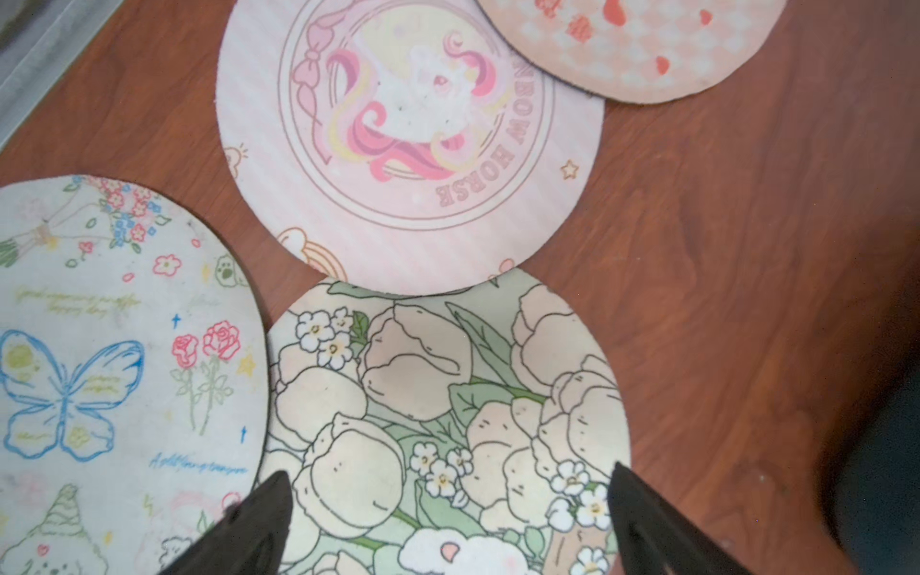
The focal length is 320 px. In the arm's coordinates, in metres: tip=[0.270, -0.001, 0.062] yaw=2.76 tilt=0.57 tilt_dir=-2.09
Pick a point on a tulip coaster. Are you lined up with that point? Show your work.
Tulip coaster: pixel (447, 423)
Going straight down, the gripper lands at: (444, 428)
Error right in the picture ≈ 0.001 m
Error up in the picture ≈ 0.002 m
Picture right, in the arm's axes = (cos(yaw), sin(yaw)) = (cos(2.76), sin(2.76)) = (-0.928, 0.372)
Picture up, in the arm's axes = (-sin(yaw), cos(yaw)) = (-0.372, -0.928)
Move = error right × picture right + error up × picture up = 0.001 × (-0.928, 0.372) + 0.002 × (-0.372, -0.928) = (-0.002, -0.001) m
Target = tip + move = (0.270, -0.001) + (-0.002, -0.001) = (0.268, -0.002) m
Length of the move = √((-0.002)² + (-0.001)²) = 0.002 m
Lined up (within 0.02 m)? 0.002 < 0.02, so yes
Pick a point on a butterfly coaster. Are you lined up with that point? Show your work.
Butterfly coaster: pixel (115, 373)
Going straight down, the gripper lands at: (444, 428)
Error right in the picture ≈ -0.138 m
Error up in the picture ≈ 0.024 m
Picture right, in the arm's axes = (cos(yaw), sin(yaw)) = (cos(2.76), sin(2.76)) = (-0.928, 0.372)
Picture up, in the arm's axes = (-sin(yaw), cos(yaw)) = (-0.372, -0.928)
Move = error right × picture right + error up × picture up = -0.138 × (-0.928, 0.372) + 0.024 × (-0.372, -0.928) = (0.119, -0.074) m
Target = tip + move = (0.270, -0.001) + (0.119, -0.074) = (0.389, -0.075) m
Length of the move = √(0.119² + (-0.074)²) = 0.140 m
Lined up (within 0.02 m)? 0.140 ≥ 0.02, so no
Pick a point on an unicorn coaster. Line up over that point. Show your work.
Unicorn coaster: pixel (408, 135)
Going straight down, the gripper lands at: (444, 428)
Error right in the picture ≈ -0.017 m
Error up in the picture ≈ 0.123 m
Picture right, in the arm's axes = (cos(yaw), sin(yaw)) = (cos(2.76), sin(2.76)) = (-0.928, 0.372)
Picture up, in the arm's axes = (-sin(yaw), cos(yaw)) = (-0.372, -0.928)
Move = error right × picture right + error up × picture up = -0.017 × (-0.928, 0.372) + 0.123 × (-0.372, -0.928) = (-0.030, -0.120) m
Target = tip + move = (0.270, -0.001) + (-0.030, -0.120) = (0.240, -0.121) m
Length of the move = √((-0.030)² + (-0.120)²) = 0.124 m
Lined up before the move (within 0.02 m)? 0.124 ≥ 0.02, so no
